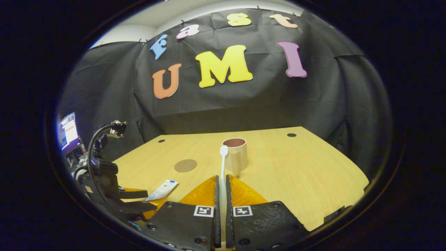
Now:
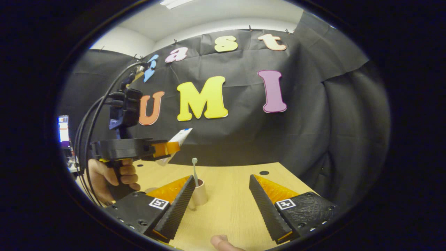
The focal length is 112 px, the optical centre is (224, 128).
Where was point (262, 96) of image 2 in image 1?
[283, 62]
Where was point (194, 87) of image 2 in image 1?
[214, 55]
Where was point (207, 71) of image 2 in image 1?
[225, 42]
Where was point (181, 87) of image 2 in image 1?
[200, 56]
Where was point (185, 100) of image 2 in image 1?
[206, 67]
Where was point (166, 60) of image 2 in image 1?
[177, 36]
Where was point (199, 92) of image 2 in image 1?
[220, 59]
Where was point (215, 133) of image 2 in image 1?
[241, 96]
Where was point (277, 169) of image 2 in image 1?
[303, 132]
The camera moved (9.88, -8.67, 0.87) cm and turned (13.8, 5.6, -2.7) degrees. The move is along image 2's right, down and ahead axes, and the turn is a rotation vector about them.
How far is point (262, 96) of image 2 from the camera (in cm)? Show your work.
Match in image 1: (283, 62)
Lens distortion: too large to triangulate
Depth by eye: about 60.0 cm
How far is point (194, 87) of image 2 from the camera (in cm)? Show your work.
Match in image 1: (214, 55)
Lens distortion: too large to triangulate
Depth by eye: about 71.5 cm
